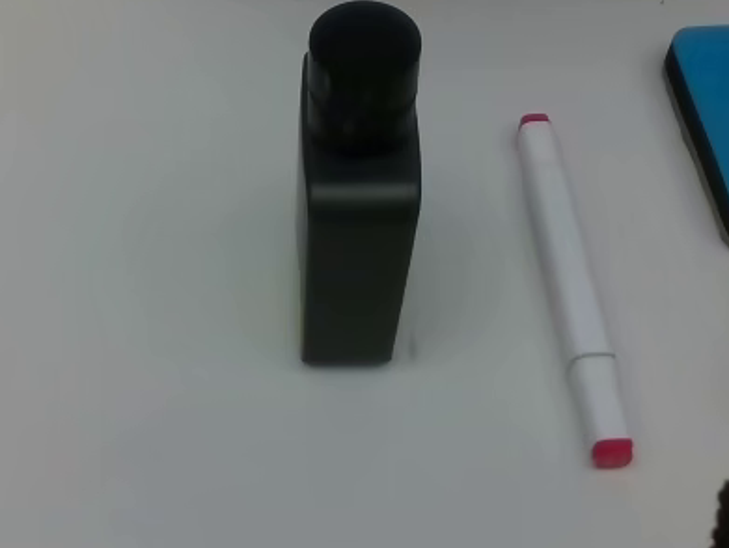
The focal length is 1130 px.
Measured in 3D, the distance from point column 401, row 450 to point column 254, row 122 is 161 mm.
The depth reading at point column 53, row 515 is 375 mm.
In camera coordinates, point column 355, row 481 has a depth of 391 mm.
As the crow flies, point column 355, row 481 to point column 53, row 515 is 102 mm.
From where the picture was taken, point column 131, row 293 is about 426 mm away.
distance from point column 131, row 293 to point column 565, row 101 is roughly 207 mm
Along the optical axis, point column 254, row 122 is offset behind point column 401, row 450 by 79 mm.
